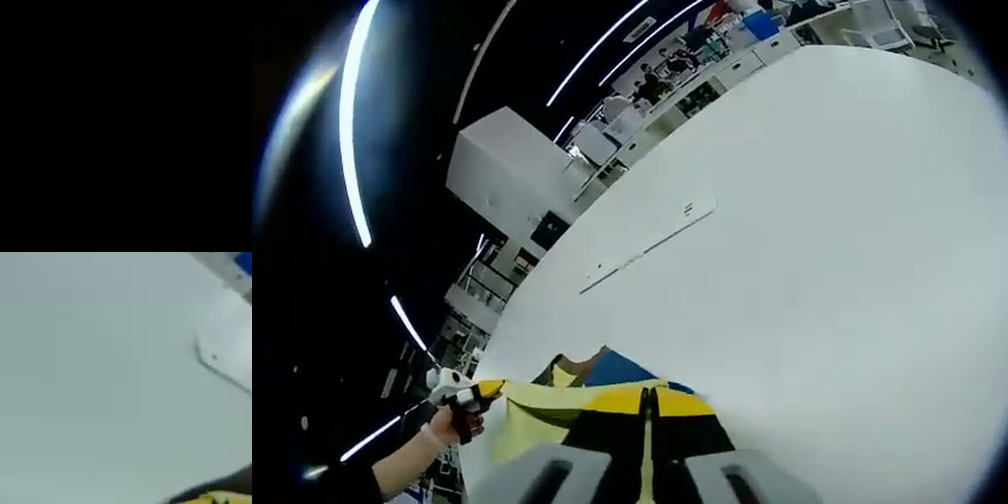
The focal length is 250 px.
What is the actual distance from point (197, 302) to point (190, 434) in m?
0.31

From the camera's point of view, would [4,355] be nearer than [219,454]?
Yes

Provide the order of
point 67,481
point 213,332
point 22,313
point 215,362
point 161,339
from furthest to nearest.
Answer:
point 213,332, point 215,362, point 161,339, point 22,313, point 67,481

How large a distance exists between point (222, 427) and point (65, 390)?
16.1 centimetres

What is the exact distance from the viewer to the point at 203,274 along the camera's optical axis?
65.5 cm

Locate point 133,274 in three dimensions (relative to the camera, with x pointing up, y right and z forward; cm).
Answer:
(14.8, 0.2, 34.9)

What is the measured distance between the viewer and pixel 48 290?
215 millimetres

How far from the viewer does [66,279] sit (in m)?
0.24

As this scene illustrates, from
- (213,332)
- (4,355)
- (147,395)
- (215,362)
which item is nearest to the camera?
(4,355)

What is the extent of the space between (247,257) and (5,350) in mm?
2530

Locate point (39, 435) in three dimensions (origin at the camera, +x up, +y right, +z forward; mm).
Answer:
(-30, -50, 135)

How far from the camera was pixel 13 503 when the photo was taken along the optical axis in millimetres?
103

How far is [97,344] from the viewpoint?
21.1cm

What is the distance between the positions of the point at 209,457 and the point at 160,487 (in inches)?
2.59

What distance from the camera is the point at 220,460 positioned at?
202mm

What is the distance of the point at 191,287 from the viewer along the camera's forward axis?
19.28 inches

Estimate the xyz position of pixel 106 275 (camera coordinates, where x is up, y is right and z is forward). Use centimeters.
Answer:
(12.5, -3.1, 30.0)

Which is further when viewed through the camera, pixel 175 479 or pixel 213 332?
pixel 213 332

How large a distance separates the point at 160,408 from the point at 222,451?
0.07 meters

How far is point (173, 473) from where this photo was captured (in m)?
0.17

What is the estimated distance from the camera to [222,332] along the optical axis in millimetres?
419

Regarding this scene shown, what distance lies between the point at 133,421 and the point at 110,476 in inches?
1.93

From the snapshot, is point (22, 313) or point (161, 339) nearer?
point (22, 313)
